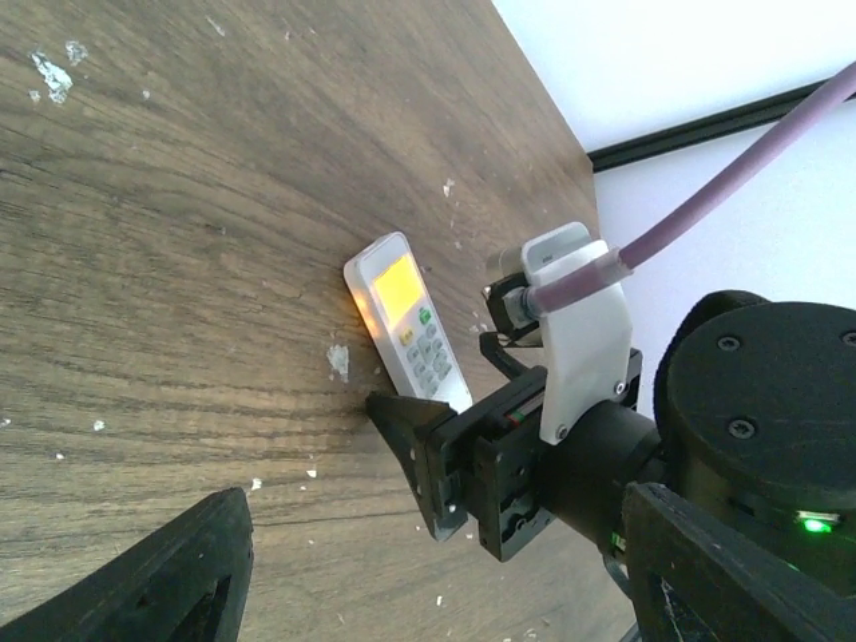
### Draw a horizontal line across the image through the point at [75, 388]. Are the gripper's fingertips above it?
Nope.

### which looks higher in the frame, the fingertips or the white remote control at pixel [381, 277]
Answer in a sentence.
The white remote control at pixel [381, 277] is higher in the frame.

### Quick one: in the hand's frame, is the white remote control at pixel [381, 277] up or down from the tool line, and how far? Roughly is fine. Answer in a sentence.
The up/down move of the end effector in its own frame that lines it up with the white remote control at pixel [381, 277] is 3 centimeters down.

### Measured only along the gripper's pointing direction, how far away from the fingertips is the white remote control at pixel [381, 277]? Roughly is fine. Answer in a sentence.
Projected onto the approach axis, the distance from the fingertips to the white remote control at pixel [381, 277] comes to 20 centimeters.

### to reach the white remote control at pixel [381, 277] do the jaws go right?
nope

